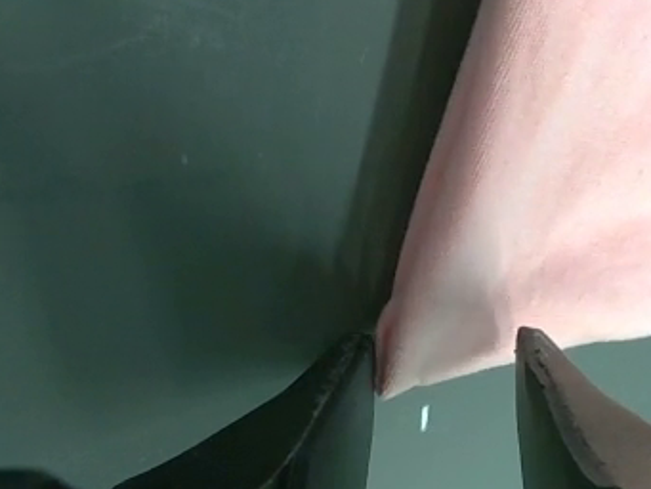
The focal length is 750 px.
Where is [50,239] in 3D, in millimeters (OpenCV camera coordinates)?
(-38, -1, 111)

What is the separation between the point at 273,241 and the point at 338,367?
25mm

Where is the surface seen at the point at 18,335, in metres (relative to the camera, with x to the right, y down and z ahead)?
(-0.044, 0.013, 0.114)

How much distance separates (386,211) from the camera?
0.14m

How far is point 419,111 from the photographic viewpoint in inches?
5.38

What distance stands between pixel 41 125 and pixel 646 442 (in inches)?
3.41

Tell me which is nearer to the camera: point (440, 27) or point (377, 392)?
point (440, 27)

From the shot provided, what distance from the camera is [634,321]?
194 mm

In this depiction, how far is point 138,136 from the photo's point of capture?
0.11 metres

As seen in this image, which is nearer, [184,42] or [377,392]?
[184,42]

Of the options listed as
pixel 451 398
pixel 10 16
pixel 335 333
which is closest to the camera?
pixel 10 16

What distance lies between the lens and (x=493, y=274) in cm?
15.5

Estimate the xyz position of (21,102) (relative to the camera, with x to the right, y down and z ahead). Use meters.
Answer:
(-0.038, -0.018, 0.101)

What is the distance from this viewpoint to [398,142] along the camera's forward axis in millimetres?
137

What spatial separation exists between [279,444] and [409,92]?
7.0 centimetres

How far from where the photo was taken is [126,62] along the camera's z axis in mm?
105

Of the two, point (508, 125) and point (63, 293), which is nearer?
point (63, 293)

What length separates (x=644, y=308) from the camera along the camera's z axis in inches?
7.67

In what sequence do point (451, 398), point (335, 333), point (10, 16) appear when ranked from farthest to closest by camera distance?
point (451, 398)
point (335, 333)
point (10, 16)

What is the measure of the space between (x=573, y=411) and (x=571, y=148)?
74 mm

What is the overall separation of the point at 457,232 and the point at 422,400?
0.170 feet

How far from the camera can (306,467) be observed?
0.09 m

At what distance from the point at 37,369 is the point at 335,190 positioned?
0.181ft
